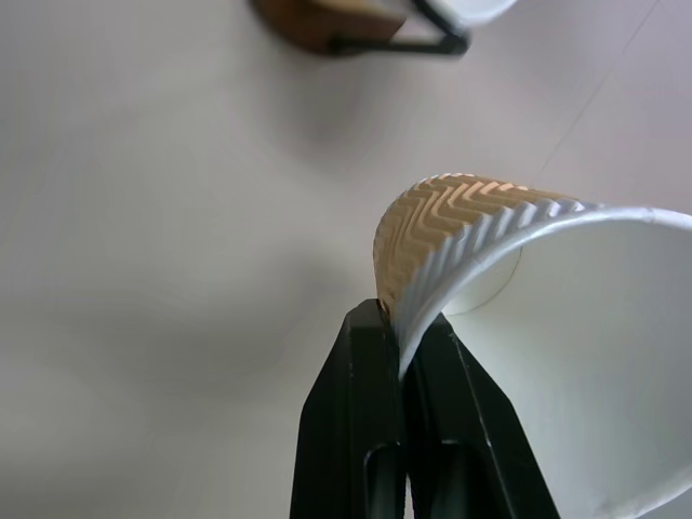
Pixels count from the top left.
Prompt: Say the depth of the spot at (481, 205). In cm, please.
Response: 7.7 cm

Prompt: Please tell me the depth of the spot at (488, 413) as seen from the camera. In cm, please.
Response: 6.1 cm

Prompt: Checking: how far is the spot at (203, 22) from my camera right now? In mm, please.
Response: 206 mm

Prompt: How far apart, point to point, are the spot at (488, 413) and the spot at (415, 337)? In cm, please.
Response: 1.5 cm

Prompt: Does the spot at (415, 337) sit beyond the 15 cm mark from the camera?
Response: No

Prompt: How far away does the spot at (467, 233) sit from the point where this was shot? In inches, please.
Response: 2.8 in

